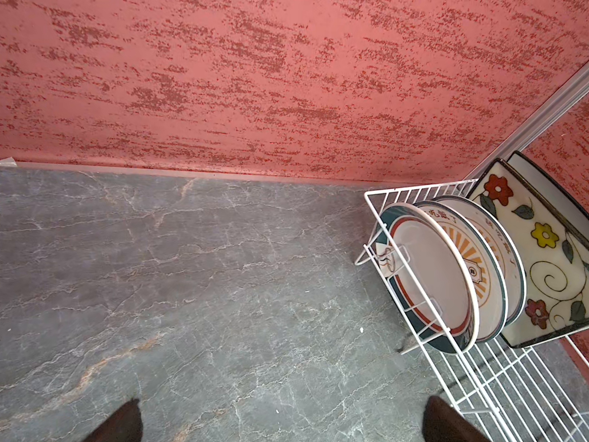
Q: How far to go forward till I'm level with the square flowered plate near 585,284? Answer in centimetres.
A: 22.1
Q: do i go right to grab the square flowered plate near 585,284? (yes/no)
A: yes
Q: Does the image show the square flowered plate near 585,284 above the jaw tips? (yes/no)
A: yes
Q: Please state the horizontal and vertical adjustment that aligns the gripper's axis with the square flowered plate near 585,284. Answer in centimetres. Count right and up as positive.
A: [36.4, -9.6]
